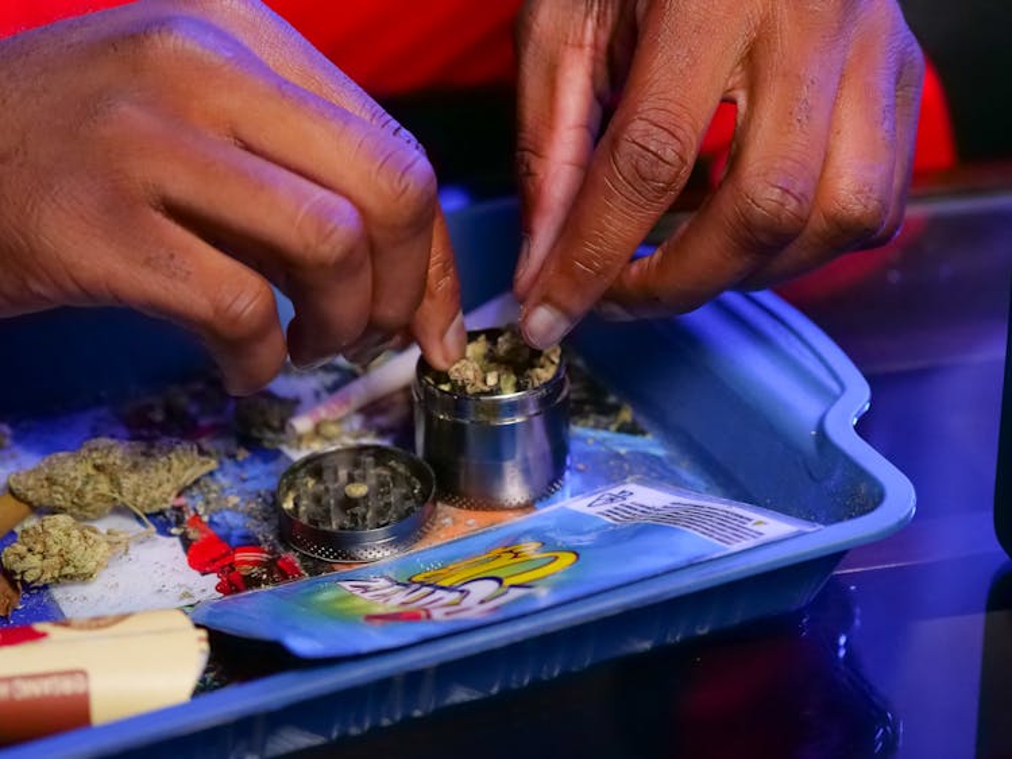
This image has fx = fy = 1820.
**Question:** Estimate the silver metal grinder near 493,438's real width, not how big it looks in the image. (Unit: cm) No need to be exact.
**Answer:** Approximately 4 centimeters.

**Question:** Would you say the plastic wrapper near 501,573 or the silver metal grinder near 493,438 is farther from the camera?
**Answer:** The silver metal grinder.

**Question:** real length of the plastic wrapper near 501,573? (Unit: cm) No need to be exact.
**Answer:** Approximately 14 centimeters.

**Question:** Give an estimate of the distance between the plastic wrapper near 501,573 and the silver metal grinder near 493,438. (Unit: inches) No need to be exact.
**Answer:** Approximately 3 inches.

